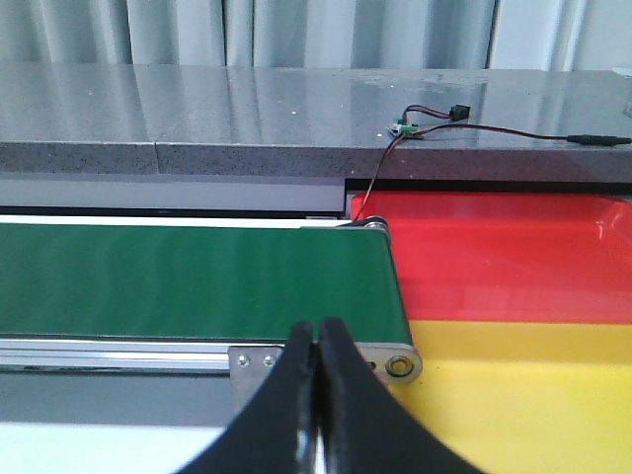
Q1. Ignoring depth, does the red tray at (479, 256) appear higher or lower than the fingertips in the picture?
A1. higher

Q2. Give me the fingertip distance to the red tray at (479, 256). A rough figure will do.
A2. 17 in

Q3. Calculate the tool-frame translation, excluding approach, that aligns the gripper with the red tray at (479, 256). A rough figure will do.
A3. 7 in right / 6 in down

